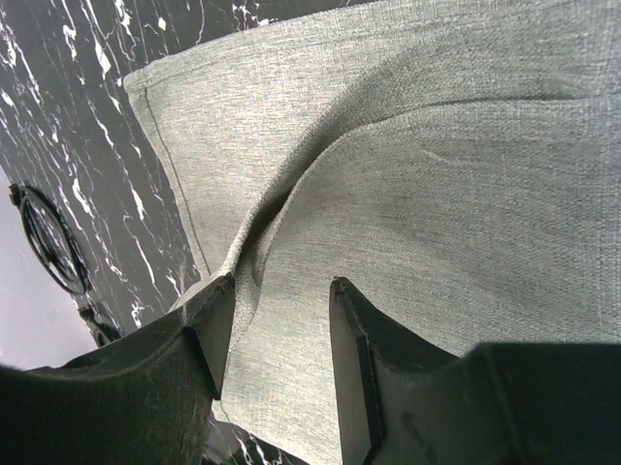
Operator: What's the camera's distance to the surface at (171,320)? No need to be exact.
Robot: 4 in
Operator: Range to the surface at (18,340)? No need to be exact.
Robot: 24 in
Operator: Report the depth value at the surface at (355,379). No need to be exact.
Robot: 3 in
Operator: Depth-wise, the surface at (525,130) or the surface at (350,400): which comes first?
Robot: the surface at (350,400)
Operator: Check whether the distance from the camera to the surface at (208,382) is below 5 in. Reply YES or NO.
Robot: YES
